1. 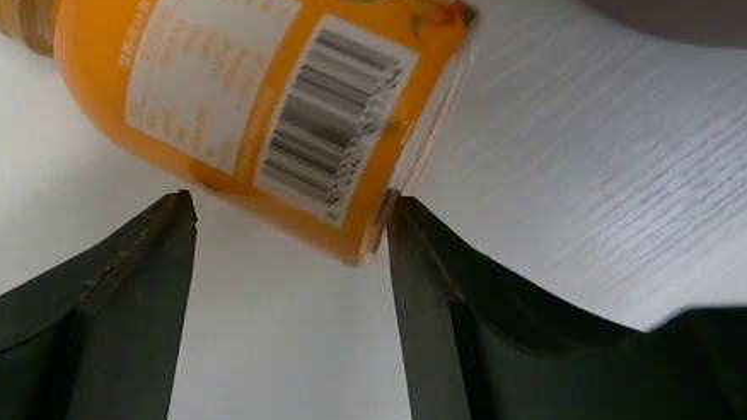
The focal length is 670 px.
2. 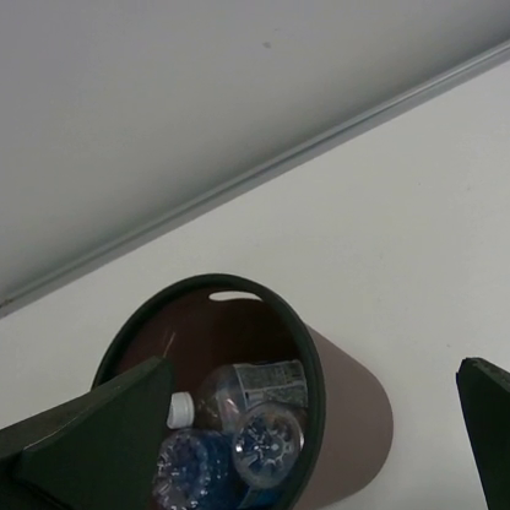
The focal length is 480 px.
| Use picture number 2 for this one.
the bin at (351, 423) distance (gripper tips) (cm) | 24 |
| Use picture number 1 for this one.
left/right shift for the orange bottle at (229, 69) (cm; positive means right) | -1 |
